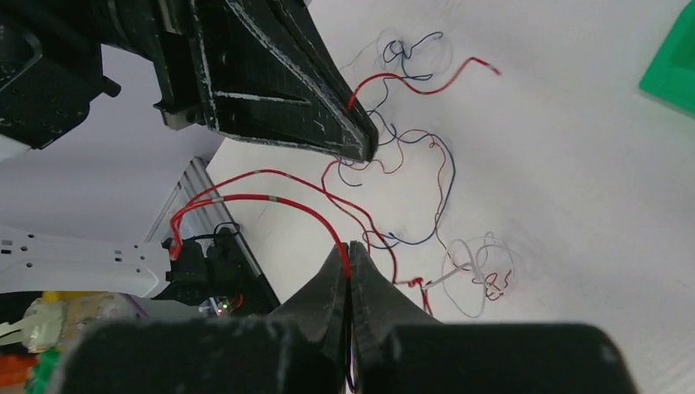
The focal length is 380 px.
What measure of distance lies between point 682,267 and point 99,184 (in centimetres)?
89.0

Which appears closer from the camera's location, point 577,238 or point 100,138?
point 577,238

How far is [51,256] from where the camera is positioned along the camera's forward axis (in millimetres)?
428

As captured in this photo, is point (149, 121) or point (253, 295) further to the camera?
point (149, 121)

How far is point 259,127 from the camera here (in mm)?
209

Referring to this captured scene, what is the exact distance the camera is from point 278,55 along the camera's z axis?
17.9 centimetres

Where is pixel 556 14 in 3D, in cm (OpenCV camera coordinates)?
(22.8, -19.9, 40.7)

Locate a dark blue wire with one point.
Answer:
(452, 175)

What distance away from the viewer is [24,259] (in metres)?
0.403

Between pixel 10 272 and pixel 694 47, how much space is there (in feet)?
2.203

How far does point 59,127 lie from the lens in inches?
9.82

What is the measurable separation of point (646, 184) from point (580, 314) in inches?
5.12

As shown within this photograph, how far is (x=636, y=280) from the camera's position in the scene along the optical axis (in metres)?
0.319

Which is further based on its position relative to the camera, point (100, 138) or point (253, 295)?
point (100, 138)

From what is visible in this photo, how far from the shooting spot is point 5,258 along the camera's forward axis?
1.273 feet

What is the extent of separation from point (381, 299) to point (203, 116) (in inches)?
6.41

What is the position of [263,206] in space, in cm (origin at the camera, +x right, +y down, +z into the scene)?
(-14.3, 1.7, 64.2)

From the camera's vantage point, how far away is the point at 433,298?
16.81 inches
